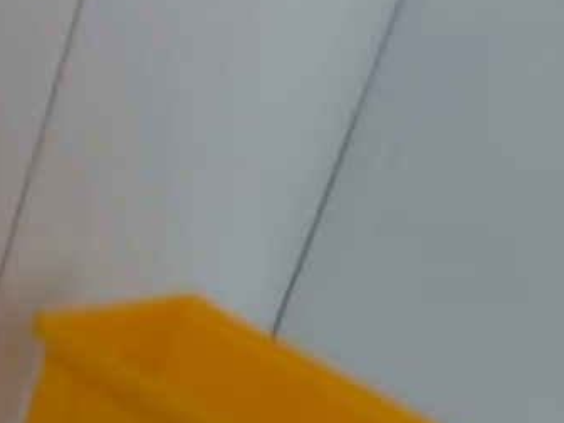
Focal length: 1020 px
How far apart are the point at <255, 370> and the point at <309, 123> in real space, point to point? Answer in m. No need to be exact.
Approximately 0.29 meters

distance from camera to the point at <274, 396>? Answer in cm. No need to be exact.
Approximately 55 centimeters

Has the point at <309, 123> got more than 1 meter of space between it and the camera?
No

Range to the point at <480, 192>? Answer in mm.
Approximately 831 millimeters

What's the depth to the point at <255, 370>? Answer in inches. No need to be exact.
Approximately 22 inches

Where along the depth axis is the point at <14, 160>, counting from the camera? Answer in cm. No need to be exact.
Approximately 51 centimeters

